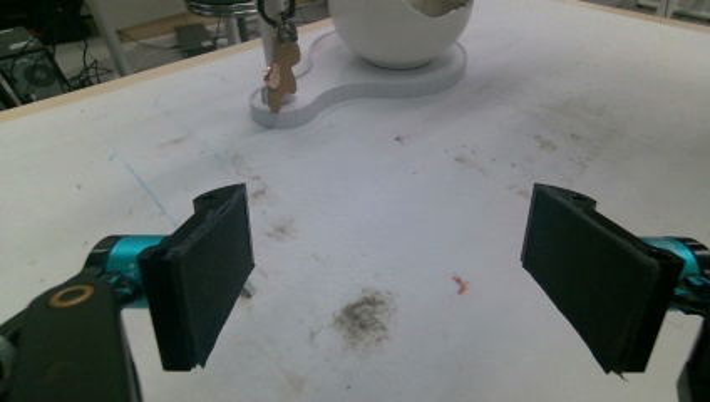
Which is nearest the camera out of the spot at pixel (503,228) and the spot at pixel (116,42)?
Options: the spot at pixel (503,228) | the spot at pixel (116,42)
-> the spot at pixel (503,228)
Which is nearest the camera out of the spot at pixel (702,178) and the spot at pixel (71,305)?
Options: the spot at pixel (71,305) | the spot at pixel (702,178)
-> the spot at pixel (71,305)
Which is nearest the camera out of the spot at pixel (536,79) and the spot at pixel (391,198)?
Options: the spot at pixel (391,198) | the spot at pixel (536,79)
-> the spot at pixel (391,198)
